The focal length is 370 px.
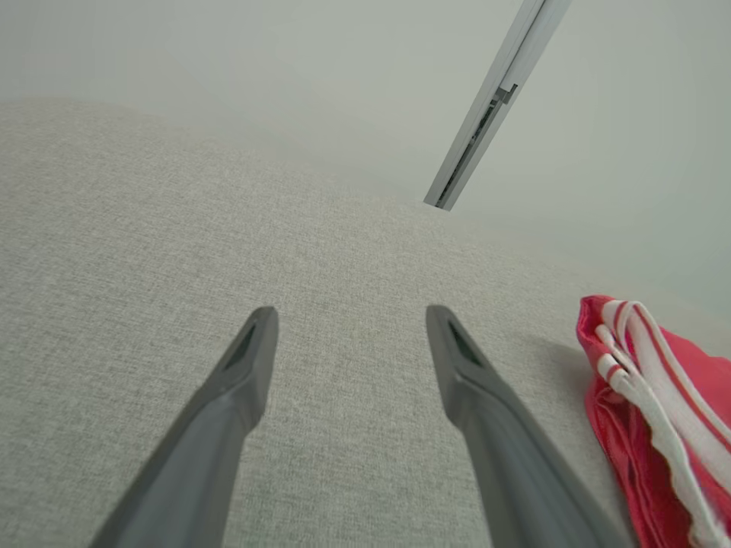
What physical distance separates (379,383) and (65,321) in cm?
15.4

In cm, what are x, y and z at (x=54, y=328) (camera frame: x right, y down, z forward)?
(-14.0, 2.4, 16.1)

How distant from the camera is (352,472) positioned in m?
0.158

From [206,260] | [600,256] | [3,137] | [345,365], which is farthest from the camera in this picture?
[600,256]

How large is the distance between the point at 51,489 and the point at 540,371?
0.870 ft

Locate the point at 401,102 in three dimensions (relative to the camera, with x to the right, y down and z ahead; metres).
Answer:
(0.068, -0.322, 0.709)

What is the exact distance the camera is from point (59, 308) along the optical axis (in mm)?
169

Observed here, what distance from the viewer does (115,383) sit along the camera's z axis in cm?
15.2

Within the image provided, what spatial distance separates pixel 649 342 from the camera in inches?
9.00

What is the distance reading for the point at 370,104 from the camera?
0.710m

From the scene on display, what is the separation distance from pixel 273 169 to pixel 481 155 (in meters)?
0.526

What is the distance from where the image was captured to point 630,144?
746mm

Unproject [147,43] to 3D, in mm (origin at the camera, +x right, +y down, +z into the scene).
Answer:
(-386, -410, 655)

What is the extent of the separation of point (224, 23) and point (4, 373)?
2.265 feet

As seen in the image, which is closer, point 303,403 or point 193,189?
point 303,403

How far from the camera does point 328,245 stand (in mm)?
286

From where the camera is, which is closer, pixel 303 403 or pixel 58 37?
pixel 303 403

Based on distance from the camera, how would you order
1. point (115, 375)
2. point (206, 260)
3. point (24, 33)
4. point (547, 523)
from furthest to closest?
point (24, 33)
point (206, 260)
point (115, 375)
point (547, 523)

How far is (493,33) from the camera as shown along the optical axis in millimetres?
644

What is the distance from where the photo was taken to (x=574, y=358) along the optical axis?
0.279 meters

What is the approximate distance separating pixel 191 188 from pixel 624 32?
76.2 cm

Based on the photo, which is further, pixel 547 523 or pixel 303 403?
pixel 303 403

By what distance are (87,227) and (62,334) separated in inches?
3.29
